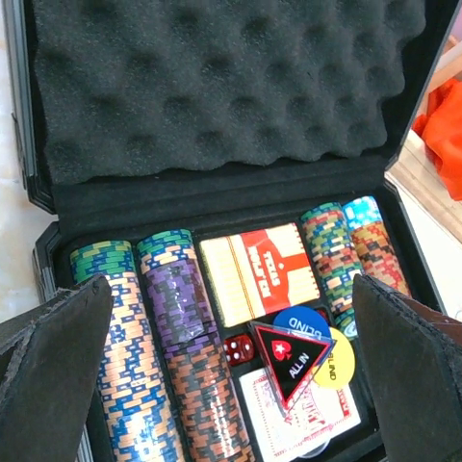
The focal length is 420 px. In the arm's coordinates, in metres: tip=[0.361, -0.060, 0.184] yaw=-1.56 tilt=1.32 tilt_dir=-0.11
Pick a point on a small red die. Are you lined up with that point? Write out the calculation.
Small red die: pixel (240, 350)
Spot straight below the gripper: (145, 338)
Error right in the image ≈ 0.073 m
Error up in the image ≈ 0.000 m
Image right, in the arm's axes = (cos(yaw), sin(yaw)) = (cos(-1.56), sin(-1.56)) = (0.011, -1.000)
Image up, in the arm's axes = (-sin(yaw), cos(yaw)) = (1.000, 0.011)
Move = error right · image right + error up · image up = 0.073 · (0.011, -1.000) + 0.000 · (1.000, 0.011) = (0.001, -0.073) m
New position = tip + move = (0.361, -0.060) + (0.001, -0.073) = (0.362, -0.133) m
Length of the move = √(0.001² + (-0.073)²) = 0.073 m
Lined up (within 0.02 m)? 0.073 ≥ 0.02, so no
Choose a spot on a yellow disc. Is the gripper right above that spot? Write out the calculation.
Yellow disc: pixel (336, 372)
Spot straight below the gripper: (145, 338)
Error right in the image ≈ 0.155 m
Error up in the image ≈ -0.013 m
Image right, in the arm's axes = (cos(yaw), sin(yaw)) = (cos(-1.56), sin(-1.56)) = (0.011, -1.000)
Image up, in the arm's axes = (-sin(yaw), cos(yaw)) = (1.000, 0.011)
Move = error right · image right + error up · image up = 0.155 · (0.011, -1.000) + (-0.013) · (1.000, 0.011) = (-0.011, -0.155) m
New position = tip + move = (0.361, -0.060) + (-0.011, -0.155) = (0.350, -0.215) m
Length of the move = √((-0.011)² + (-0.155)²) = 0.155 m
Lined up (within 0.02 m)? 0.155 ≥ 0.02, so no
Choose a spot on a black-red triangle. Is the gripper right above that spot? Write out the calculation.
Black-red triangle: pixel (291, 368)
Spot straight below the gripper: (145, 338)
Error right in the image ≈ 0.113 m
Error up in the image ≈ -0.010 m
Image right, in the arm's axes = (cos(yaw), sin(yaw)) = (cos(-1.56), sin(-1.56)) = (0.011, -1.000)
Image up, in the arm's axes = (-sin(yaw), cos(yaw)) = (1.000, 0.011)
Move = error right · image right + error up · image up = 0.113 · (0.011, -1.000) + (-0.010) · (1.000, 0.011) = (-0.009, -0.113) m
New position = tip + move = (0.361, -0.060) + (-0.009, -0.113) = (0.352, -0.173) m
Length of the move = √((-0.009)² + (-0.113)²) = 0.113 m
Lined up (within 0.02 m)? 0.113 ≥ 0.02, so no
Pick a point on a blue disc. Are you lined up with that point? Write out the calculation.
Blue disc: pixel (299, 318)
Spot straight below the gripper: (145, 338)
Error right in the image ≈ 0.121 m
Error up in the image ≈ 0.027 m
Image right, in the arm's axes = (cos(yaw), sin(yaw)) = (cos(-1.56), sin(-1.56)) = (0.011, -1.000)
Image up, in the arm's axes = (-sin(yaw), cos(yaw)) = (1.000, 0.011)
Move = error right · image right + error up · image up = 0.121 · (0.011, -1.000) + 0.027 · (1.000, 0.011) = (0.028, -0.121) m
New position = tip + move = (0.361, -0.060) + (0.028, -0.121) = (0.389, -0.181) m
Length of the move = √(0.028² + (-0.121)²) = 0.124 m
Lined up (within 0.02 m)? 0.124 ≥ 0.02, so no
